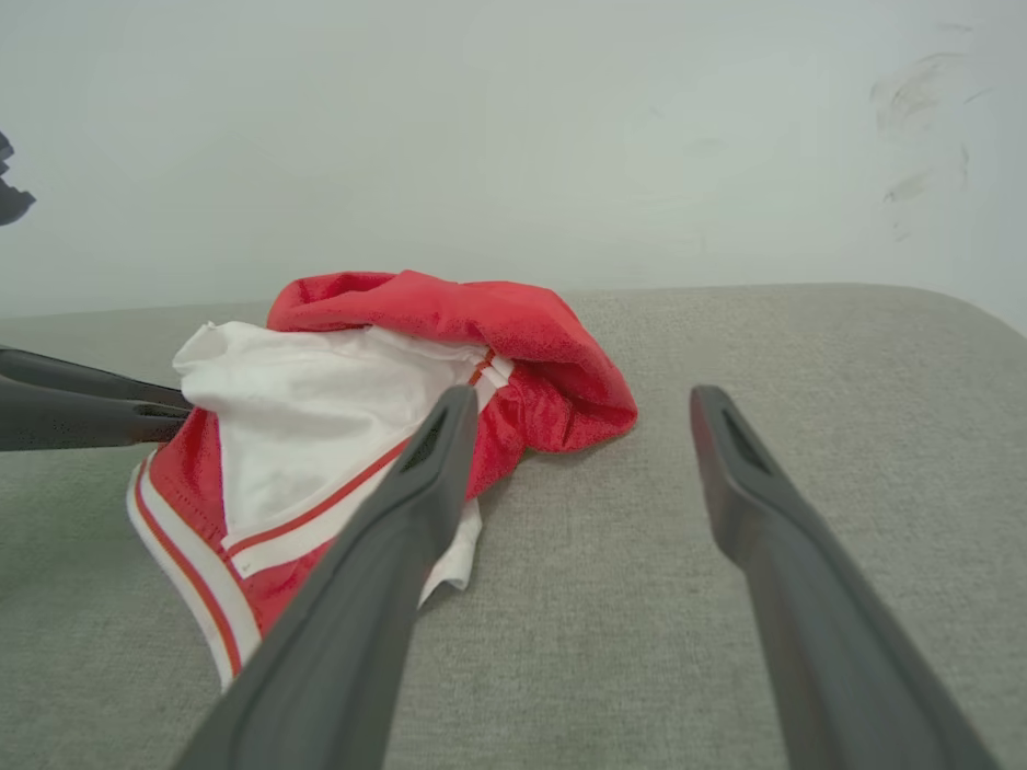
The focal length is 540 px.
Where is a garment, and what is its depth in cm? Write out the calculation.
Pixel: (312, 390)
Edges: (148, 547), (586, 333)
Apparent size = √((586 - 148)² + (547 - 333)²) = 487 px
Actual size ≈ 18.4 cm
Depth = focal length × actual size / apparent size = 540 × 18.4 / 487 = 20.4 cm
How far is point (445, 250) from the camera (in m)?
0.565
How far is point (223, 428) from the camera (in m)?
0.197
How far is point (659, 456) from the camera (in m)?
0.249
